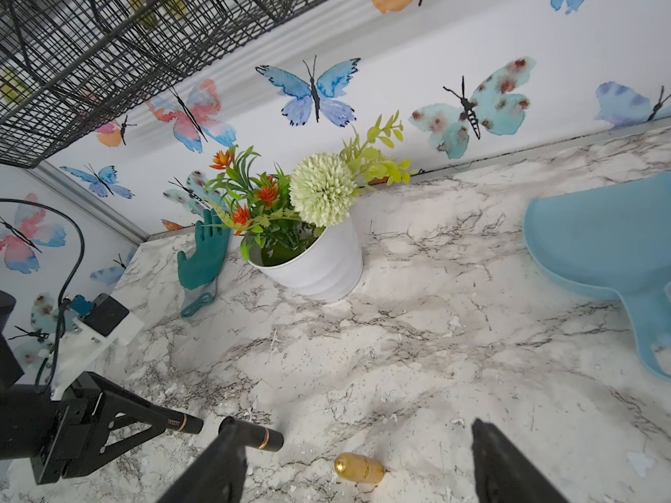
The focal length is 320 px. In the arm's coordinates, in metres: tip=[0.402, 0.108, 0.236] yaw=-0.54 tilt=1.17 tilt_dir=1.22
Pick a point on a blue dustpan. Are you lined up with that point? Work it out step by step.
Blue dustpan: at (624, 238)
Going straight down, the gripper lands at: (465, 499)
Offset right in the image: about 0.184 m
Offset up in the image: about 0.181 m
Image right, in the arm's axes = (cos(yaw), sin(yaw)) = (cos(-0.54), sin(-0.54)) = (0.858, -0.514)
Image up, in the arm's axes = (-sin(yaw), cos(yaw)) = (0.514, 0.858)
Move = offset right * image right + offset up * image up = 0.184 * (0.858, -0.514) + 0.181 * (0.514, 0.858) = (0.251, 0.061) m
Target = tip + move = (0.402, 0.108) + (0.251, 0.061) = (0.653, 0.169) m
Distance to move = sqrt(0.251^2 + 0.061^2) = 0.258 m
Lined up (within 0.02 m)? 0.258 >= 0.02, so no
